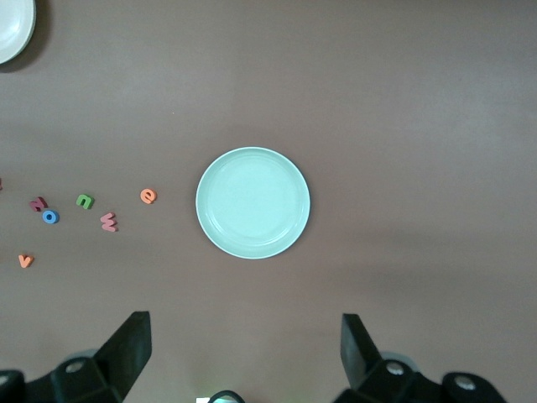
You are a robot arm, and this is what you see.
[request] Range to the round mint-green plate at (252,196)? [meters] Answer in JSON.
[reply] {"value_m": 0.583}
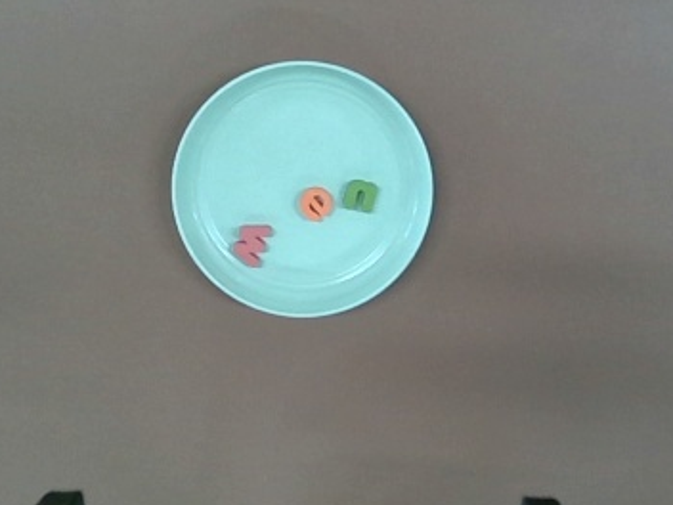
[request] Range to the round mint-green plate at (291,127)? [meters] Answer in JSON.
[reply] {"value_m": 0.569}
